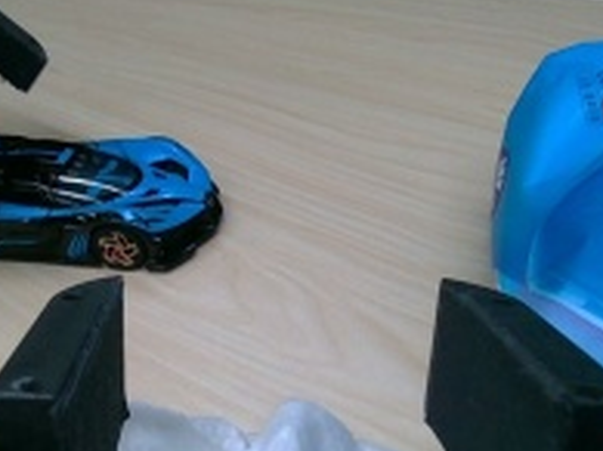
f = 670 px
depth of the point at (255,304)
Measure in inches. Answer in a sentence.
The estimated depth of the point at (255,304) from the camera is 9.8 inches.

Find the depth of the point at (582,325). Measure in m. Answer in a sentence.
From where the picture was taken, the point at (582,325) is about 0.164 meters away.

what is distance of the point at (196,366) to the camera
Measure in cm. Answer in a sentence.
The distance from the camera to the point at (196,366) is 22.6 centimeters.

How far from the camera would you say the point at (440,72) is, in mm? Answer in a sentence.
The range from the camera to the point at (440,72) is 402 millimeters.

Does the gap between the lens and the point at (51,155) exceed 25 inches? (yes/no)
no

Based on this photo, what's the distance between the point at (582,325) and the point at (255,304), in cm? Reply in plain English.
Straight-line distance, the point at (582,325) to the point at (255,304): 11.9 centimeters.

